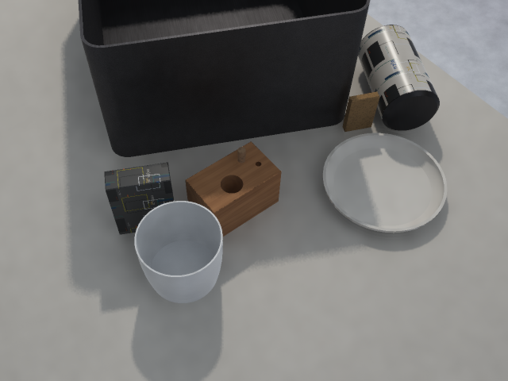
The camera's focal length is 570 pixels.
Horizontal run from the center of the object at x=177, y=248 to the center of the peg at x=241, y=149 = 11.8 centimetres
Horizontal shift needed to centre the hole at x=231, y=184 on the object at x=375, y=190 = 17.1 centimetres
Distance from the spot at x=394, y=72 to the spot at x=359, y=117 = 6.3 centimetres
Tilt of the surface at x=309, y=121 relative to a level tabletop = 90°
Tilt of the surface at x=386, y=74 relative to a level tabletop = 44°
